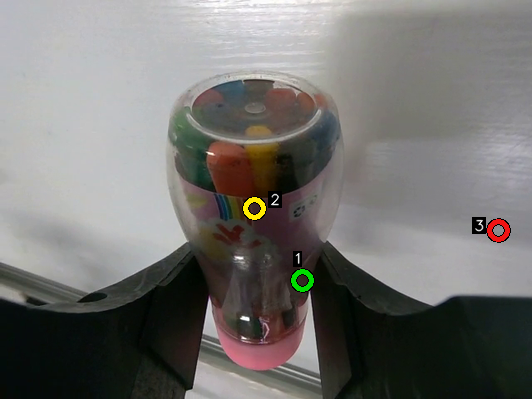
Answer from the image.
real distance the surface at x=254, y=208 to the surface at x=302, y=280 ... 47 mm
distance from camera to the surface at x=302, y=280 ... 124 mm
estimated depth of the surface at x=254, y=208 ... 91 mm
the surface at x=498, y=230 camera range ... 165 mm
